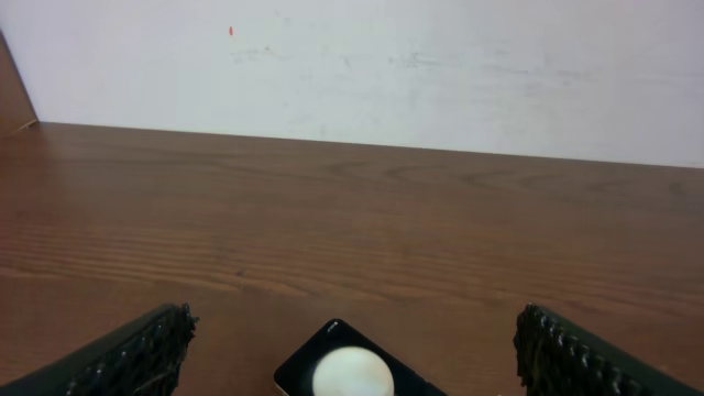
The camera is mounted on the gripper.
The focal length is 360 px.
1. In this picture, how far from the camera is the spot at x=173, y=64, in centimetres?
About 55.8 cm.
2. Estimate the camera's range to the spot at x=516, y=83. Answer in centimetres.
About 56.3 cm.
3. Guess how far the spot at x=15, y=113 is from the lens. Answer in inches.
About 22.7 in.
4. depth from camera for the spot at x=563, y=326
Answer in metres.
About 0.080 m.
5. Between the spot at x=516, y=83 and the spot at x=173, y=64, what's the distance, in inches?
About 21.4 in.
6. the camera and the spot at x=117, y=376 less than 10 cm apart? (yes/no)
Yes.
